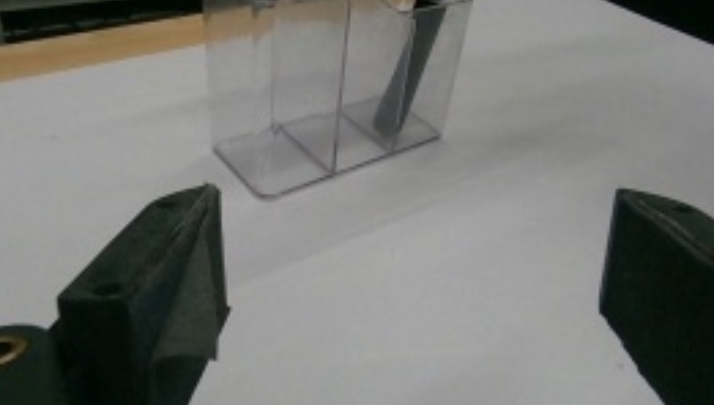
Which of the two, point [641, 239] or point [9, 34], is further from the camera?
point [9, 34]

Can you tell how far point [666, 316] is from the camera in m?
0.085 m

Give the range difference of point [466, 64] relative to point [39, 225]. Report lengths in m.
0.186 m

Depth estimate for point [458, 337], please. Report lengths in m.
0.242 m

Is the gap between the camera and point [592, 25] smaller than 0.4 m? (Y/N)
N

